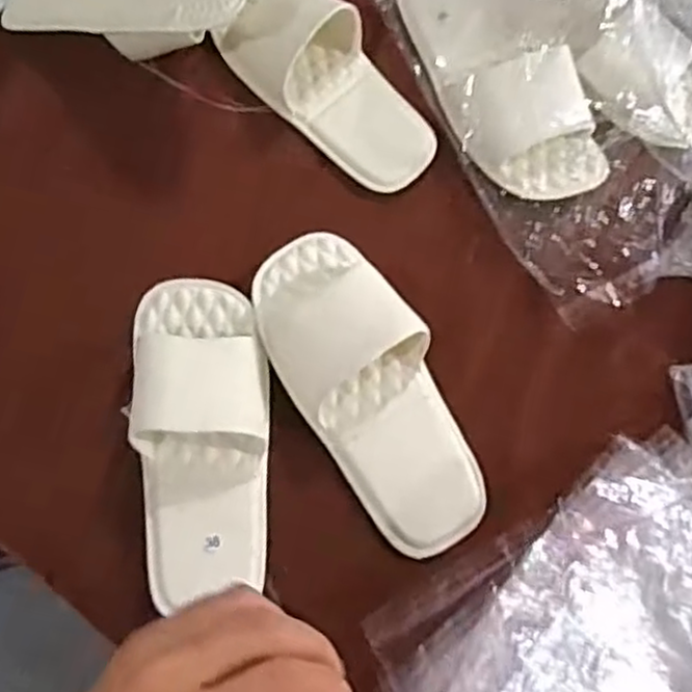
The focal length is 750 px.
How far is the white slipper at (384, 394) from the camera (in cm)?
52.8
